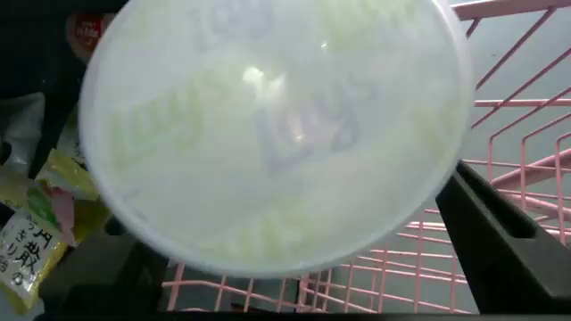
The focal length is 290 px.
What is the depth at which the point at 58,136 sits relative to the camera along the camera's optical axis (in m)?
0.490

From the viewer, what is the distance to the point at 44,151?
48.6cm

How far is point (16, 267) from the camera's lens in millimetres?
396

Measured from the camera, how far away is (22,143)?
479 millimetres

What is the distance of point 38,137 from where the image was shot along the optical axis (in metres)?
0.498

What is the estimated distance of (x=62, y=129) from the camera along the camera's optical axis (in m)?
0.492

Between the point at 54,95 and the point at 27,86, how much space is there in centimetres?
3.7

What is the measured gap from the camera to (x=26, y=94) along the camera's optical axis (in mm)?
502

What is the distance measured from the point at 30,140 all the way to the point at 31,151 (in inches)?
0.72

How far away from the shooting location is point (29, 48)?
0.394 m

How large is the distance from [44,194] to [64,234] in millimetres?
30

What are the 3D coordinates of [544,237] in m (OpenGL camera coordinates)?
(0.067, -0.019, -0.075)

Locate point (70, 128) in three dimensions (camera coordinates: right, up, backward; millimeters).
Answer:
(-336, 55, -461)

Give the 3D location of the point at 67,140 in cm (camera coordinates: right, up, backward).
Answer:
(-33.7, 3.6, -45.5)

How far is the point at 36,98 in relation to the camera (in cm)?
49.6
